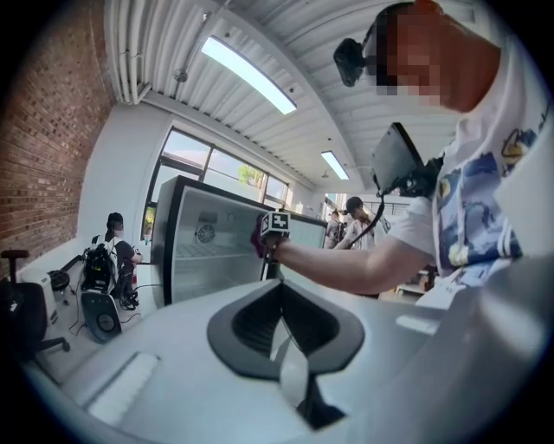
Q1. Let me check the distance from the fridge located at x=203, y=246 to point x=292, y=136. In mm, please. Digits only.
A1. 2507

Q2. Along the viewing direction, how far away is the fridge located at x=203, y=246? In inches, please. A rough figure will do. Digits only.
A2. 19

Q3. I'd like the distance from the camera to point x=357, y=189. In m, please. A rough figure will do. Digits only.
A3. 3.64

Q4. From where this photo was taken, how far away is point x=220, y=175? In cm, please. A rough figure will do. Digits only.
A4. 264

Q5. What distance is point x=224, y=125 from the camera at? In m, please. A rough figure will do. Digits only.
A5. 2.12

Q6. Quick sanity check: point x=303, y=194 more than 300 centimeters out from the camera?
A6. yes

